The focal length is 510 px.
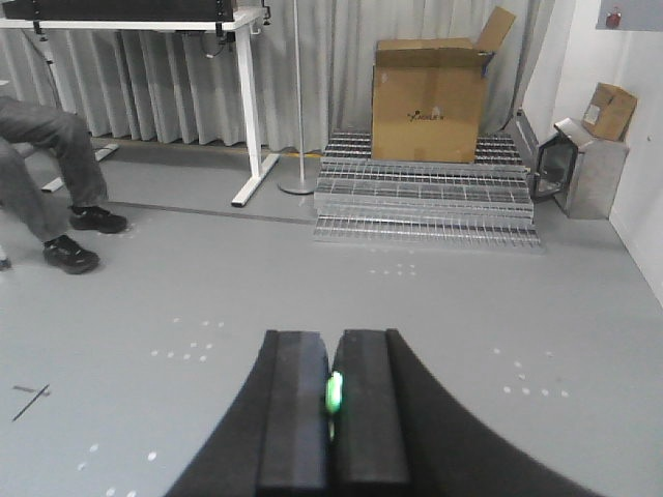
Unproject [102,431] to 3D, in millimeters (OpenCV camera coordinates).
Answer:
(-595, 525, 1342)

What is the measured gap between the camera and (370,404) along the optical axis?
10.0cm

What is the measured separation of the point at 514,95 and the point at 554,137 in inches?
17.70

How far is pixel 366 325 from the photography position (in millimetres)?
1646

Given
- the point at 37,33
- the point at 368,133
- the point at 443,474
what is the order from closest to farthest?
1. the point at 443,474
2. the point at 37,33
3. the point at 368,133

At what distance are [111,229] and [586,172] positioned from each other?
206.6 centimetres

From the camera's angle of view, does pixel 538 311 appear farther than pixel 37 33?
No

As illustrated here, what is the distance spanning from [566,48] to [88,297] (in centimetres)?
236.3

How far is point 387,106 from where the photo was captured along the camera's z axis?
2.265 meters

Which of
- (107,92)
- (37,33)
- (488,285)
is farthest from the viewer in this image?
(107,92)

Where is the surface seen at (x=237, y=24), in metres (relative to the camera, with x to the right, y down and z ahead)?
(-0.380, -0.848, 2.110)

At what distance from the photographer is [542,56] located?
107.93 inches

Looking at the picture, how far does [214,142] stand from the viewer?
3141 millimetres

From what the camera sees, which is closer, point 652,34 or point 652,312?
point 652,312

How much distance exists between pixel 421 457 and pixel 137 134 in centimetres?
337.4

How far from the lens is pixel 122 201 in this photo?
8.267ft

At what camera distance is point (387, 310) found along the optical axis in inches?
69.48

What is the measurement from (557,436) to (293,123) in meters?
2.174

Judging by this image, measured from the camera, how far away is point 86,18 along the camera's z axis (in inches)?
85.81

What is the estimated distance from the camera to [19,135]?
1982 millimetres

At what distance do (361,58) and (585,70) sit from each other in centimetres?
112.3

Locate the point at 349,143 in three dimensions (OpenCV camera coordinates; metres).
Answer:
(0.099, -0.449, 2.629)
